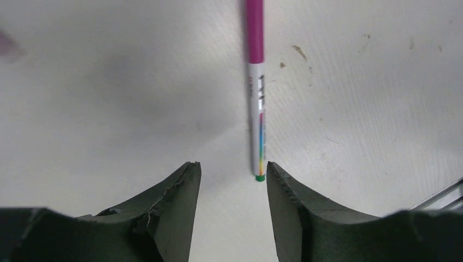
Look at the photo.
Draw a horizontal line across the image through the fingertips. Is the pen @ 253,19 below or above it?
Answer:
above
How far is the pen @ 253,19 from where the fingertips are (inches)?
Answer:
3.6
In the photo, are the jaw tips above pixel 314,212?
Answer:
yes
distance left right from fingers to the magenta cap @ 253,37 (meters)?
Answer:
right 0.013
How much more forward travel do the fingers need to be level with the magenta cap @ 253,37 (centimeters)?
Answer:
6.6
